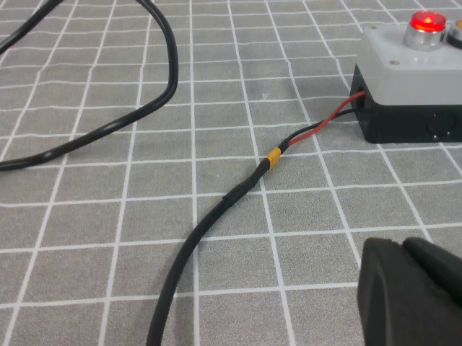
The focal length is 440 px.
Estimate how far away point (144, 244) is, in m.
0.272
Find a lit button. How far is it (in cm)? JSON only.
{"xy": [428, 24], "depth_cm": 30.8}
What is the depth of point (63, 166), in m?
0.328
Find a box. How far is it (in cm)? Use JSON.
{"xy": [411, 78], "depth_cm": 30.5}
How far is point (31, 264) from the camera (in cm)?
26.2
